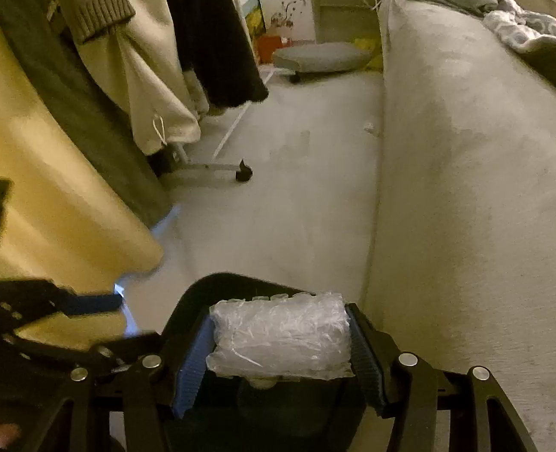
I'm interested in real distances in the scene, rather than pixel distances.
What distance separates pixel 416,47 from pixel 274,40? Reply in plain English.
43.3 inches or so.

Between pixel 249,122 and pixel 274,40, which is at greater depth? Reply in plain English.
Farther: pixel 274,40

What is the distance between the camera and pixel 336,320? Reply in plain English.
Around 3.9 inches.

Distance of pixel 328,43 relative to pixel 496,291? Reply in plain English.
55.5 inches or so.

Is pixel 328,43 or is pixel 416,47 the farther one from the camera? Reply in plain English.
It's pixel 328,43.

